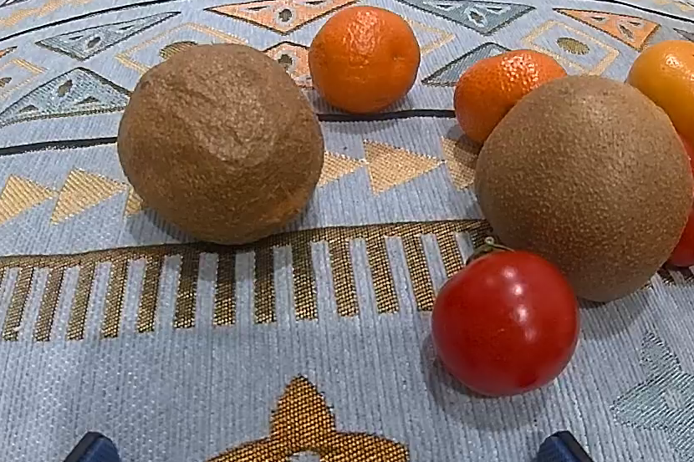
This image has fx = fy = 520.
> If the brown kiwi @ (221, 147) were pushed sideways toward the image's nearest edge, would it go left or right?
left
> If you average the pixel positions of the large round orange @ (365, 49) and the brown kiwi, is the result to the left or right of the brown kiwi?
right
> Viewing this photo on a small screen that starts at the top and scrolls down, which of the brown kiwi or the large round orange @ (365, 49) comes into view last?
the brown kiwi
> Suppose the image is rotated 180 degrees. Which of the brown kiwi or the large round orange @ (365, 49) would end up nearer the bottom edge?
the large round orange
